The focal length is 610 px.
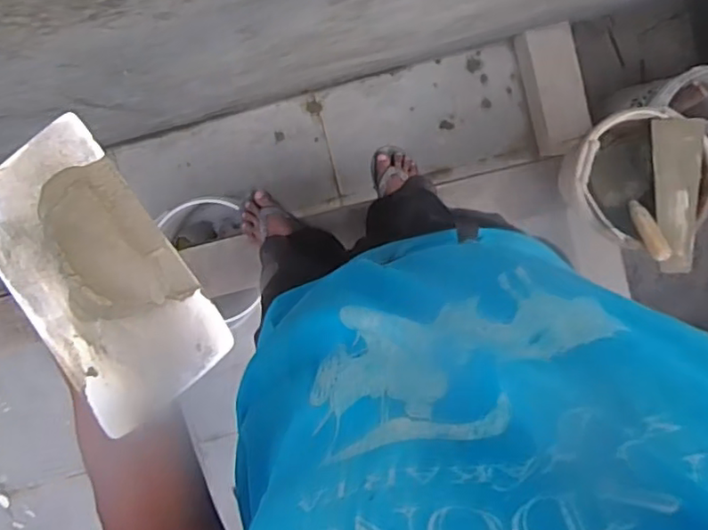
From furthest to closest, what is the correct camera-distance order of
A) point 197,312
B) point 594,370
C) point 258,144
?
point 258,144 → point 197,312 → point 594,370

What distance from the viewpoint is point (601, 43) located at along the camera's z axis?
1643 mm

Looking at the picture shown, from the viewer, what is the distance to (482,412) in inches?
11.13

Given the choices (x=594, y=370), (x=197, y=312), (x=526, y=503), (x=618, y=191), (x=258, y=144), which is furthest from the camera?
(x=258, y=144)

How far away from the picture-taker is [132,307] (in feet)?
1.02

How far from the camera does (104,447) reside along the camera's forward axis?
343 mm

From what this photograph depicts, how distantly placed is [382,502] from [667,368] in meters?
0.13

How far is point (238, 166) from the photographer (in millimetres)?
1592

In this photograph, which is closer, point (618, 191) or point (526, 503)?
point (526, 503)

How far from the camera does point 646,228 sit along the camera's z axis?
1.18m

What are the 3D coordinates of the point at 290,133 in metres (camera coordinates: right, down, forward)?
(-0.172, -0.356, 1.599)

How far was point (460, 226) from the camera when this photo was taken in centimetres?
52.5

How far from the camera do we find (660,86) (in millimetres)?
1463

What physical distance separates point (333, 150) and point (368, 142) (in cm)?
9.8

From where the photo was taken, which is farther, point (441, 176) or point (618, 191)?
point (441, 176)

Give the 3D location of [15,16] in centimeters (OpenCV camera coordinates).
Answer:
(-22.9, -16.7, 37.9)

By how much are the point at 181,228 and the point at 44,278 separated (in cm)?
124.4

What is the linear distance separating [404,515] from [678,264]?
111.8 centimetres

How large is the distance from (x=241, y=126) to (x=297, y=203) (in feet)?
0.83

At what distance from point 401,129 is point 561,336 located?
1.39 metres

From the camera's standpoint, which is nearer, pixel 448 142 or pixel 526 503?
pixel 526 503

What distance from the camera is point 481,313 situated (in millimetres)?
358

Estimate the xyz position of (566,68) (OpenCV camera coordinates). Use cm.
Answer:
(53.7, -50.3, 155.0)
